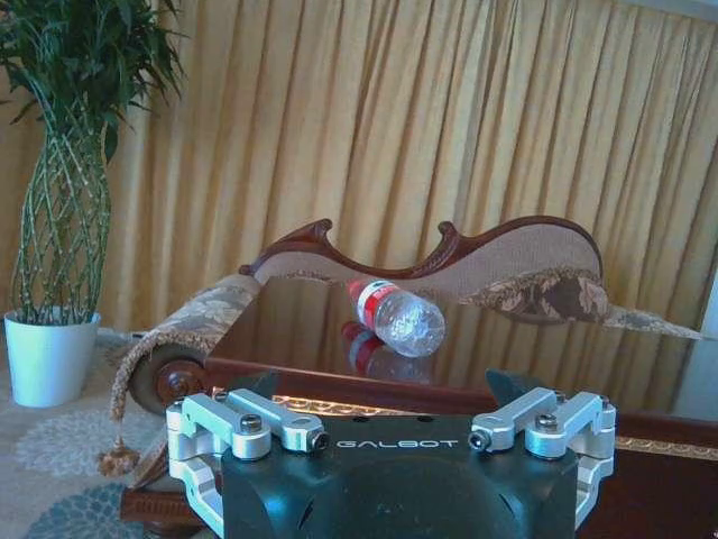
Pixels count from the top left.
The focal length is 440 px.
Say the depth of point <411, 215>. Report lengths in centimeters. It's 253.3cm away.
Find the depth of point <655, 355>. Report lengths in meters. I'd say 0.682m.
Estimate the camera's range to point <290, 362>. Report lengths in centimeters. I'd say 41.8cm.
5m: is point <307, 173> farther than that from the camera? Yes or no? no
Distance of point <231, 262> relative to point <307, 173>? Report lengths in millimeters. 654mm or so.
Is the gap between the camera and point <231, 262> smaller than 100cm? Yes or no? no
